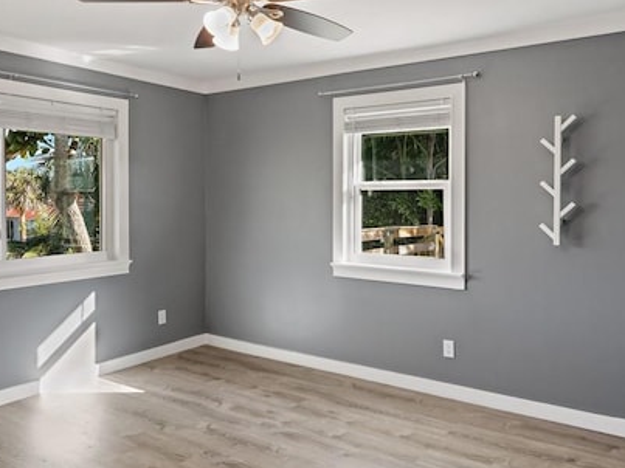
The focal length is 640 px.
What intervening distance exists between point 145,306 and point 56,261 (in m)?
0.88

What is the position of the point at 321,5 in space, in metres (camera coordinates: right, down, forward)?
(0.05, -1.20, 3.42)

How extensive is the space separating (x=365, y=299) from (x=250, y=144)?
5.39 feet

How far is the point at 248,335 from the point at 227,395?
115cm

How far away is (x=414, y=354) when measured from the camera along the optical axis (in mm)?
4494

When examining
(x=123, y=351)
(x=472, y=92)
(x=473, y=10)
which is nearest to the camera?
(x=473, y=10)

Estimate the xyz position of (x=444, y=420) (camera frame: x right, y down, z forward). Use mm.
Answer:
(801, 1139, 3881)

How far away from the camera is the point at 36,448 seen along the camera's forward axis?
3389mm

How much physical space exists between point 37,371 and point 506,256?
10.5 ft

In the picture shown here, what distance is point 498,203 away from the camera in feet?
13.5

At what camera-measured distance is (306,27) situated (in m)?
2.96

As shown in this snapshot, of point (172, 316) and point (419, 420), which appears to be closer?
point (419, 420)

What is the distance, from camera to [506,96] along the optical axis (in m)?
4.06

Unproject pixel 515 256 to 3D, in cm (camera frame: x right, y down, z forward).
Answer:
(127, 14, 403)

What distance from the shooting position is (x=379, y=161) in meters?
4.75

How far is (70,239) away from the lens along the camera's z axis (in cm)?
467

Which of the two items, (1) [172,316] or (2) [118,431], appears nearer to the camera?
(2) [118,431]

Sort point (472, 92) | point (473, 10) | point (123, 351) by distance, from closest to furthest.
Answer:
point (473, 10) < point (472, 92) < point (123, 351)

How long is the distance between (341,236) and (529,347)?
1586 mm

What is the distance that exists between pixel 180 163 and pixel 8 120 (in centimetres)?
157

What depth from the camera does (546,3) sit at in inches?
134

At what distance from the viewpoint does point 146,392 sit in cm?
436

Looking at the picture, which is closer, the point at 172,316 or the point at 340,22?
the point at 340,22
